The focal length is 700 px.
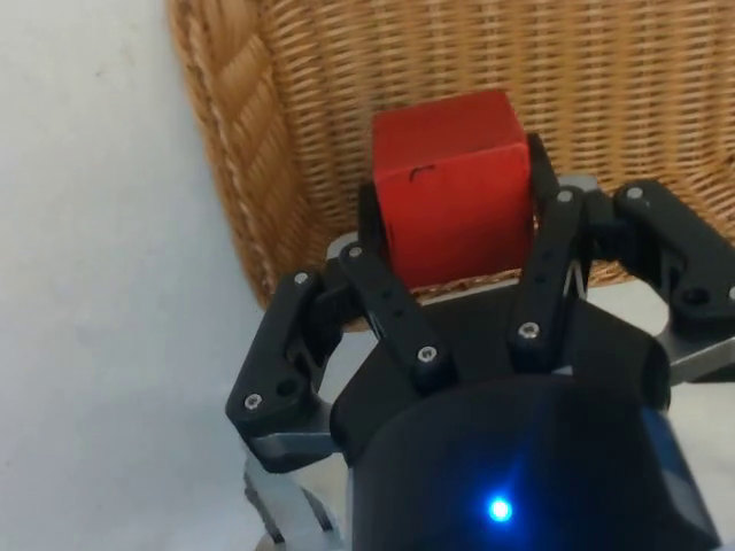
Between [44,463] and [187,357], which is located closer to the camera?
[187,357]

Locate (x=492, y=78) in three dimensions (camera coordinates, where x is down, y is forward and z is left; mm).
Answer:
(-101, 338, -59)

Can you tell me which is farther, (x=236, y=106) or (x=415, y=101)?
(x=415, y=101)

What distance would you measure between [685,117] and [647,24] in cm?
5.5

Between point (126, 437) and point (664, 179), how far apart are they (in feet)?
1.22

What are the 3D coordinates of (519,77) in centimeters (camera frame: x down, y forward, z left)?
(-10.2, 33.9, -7.2)

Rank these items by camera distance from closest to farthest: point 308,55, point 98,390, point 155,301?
point 308,55 → point 155,301 → point 98,390

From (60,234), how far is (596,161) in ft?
0.95

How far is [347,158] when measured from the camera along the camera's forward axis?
0.35 metres

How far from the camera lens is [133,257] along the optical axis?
1.293 ft

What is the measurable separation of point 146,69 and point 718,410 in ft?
1.41

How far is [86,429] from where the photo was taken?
0.47m

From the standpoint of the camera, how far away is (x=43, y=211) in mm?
374

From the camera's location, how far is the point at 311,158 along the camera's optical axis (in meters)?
0.35

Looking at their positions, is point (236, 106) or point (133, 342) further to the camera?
point (133, 342)

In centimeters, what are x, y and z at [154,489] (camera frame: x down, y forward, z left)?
(14.4, 50.3, 15.4)

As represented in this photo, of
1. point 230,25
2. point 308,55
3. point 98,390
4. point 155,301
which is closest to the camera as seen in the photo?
point 230,25

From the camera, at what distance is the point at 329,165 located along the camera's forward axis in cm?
35.7

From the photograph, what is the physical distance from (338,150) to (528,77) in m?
0.10

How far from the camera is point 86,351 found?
0.43 m

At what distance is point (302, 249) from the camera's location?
1.173 feet

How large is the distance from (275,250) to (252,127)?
0.195 ft

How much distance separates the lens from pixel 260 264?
0.33 m
